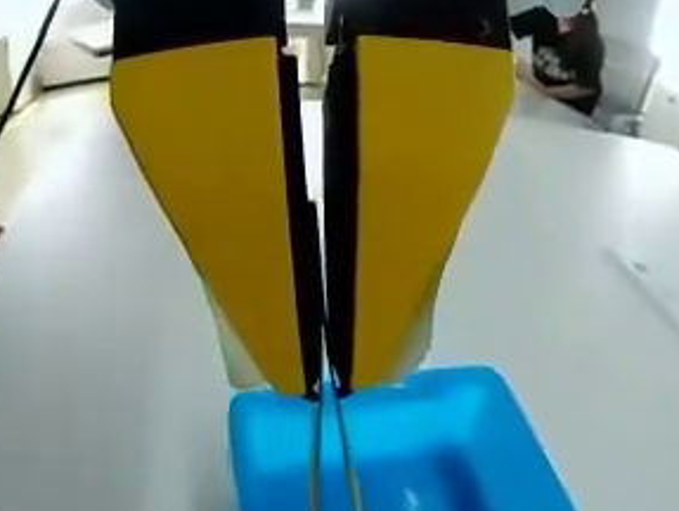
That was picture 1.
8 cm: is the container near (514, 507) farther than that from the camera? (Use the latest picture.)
Yes.

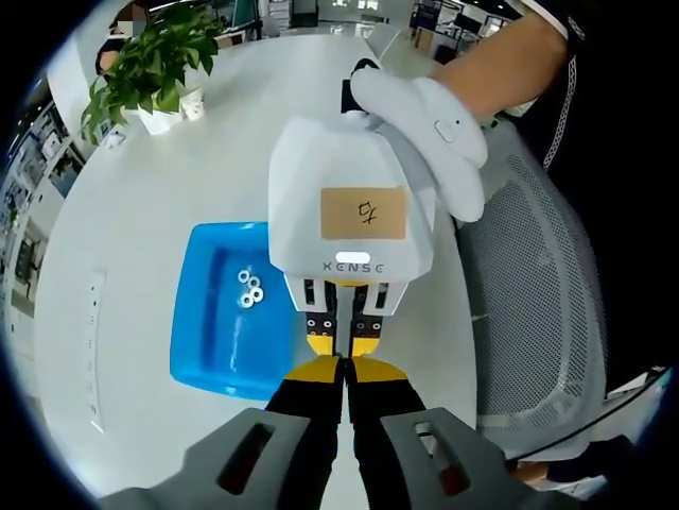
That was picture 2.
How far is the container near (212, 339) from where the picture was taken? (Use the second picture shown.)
20.6 cm.

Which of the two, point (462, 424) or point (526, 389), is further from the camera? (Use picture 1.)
Point (526, 389).

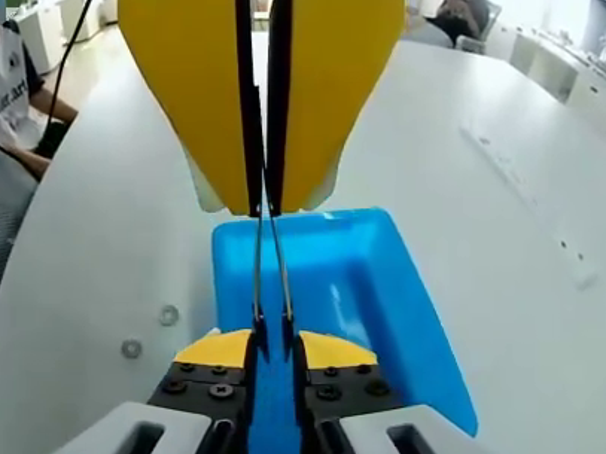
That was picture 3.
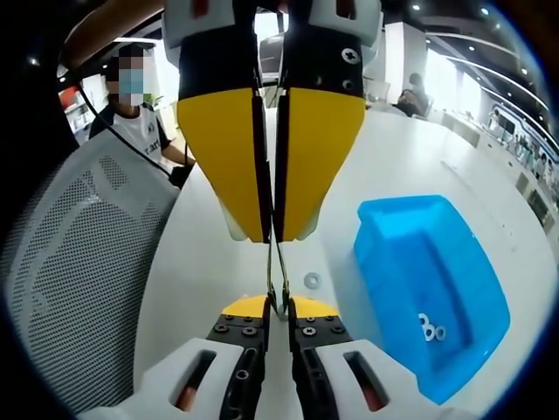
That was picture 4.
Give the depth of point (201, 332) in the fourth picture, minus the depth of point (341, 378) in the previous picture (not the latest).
3.8 cm.

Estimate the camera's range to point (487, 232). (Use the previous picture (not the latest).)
28.6 cm.

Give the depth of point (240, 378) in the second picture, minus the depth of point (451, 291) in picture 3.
-5.2 cm.

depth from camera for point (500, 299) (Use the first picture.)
35.7 cm.

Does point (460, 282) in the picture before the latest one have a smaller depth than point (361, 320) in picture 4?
No.

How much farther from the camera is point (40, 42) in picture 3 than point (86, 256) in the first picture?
140.5 cm.

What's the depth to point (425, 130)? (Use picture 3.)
40.4 cm.

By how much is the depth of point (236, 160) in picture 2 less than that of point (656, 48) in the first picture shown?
276.7 cm.

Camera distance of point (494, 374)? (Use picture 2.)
20.7 cm.

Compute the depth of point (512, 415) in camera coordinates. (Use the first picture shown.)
19.6 cm.

